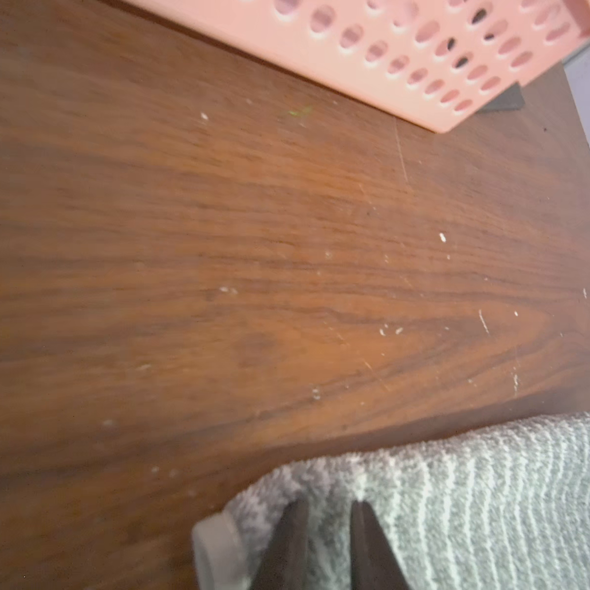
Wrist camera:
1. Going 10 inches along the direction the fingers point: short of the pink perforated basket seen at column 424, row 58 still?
No
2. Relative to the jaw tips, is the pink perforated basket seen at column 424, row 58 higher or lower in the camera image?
Higher
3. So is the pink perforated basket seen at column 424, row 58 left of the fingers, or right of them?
Right
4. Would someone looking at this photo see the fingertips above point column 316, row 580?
Yes
